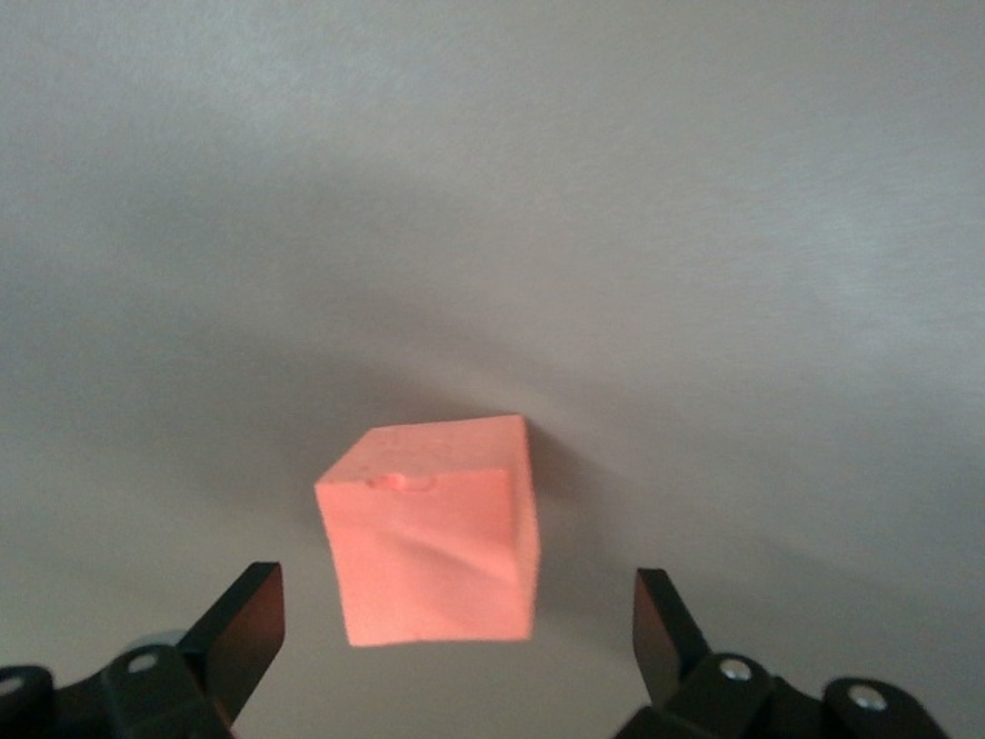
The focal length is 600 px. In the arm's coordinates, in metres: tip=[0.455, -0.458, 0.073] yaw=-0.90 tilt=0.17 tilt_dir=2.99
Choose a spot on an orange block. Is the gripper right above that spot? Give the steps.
Orange block: pixel (428, 511)
Spot straight below the gripper: (473, 558)
Error right in the picture ~ -0.015 m
Error up in the picture ~ 0.015 m
Picture right, in the arm's axes = (cos(yaw), sin(yaw)) = (cos(-0.90), sin(-0.90)) = (0.622, -0.783)
Picture up, in the arm's axes = (-sin(yaw), cos(yaw)) = (0.783, 0.622)
Move = error right * picture right + error up * picture up = -0.015 * (0.622, -0.783) + 0.015 * (0.783, 0.622) = (0.002, 0.021) m
Target = tip + move = (0.455, -0.458) + (0.002, 0.021) = (0.457, -0.437) m
Distance to move = sqrt(0.002**2 + 0.021**2) = 0.021 m
Lined up (within 0.02 m)? 0.021 >= 0.02, so no
